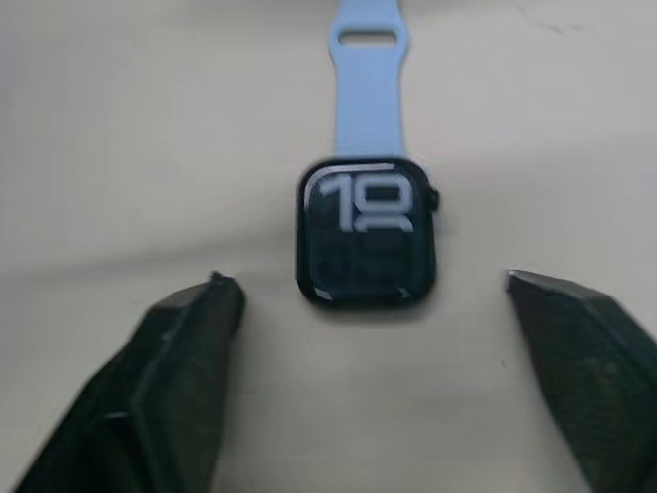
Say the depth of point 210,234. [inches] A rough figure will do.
4 in
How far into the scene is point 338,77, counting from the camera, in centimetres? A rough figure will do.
13 cm
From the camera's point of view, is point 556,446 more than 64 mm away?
Yes
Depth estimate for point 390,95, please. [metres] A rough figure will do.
0.12 m
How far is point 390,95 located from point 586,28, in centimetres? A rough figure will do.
7 cm
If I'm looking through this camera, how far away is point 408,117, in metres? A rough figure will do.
0.12 m
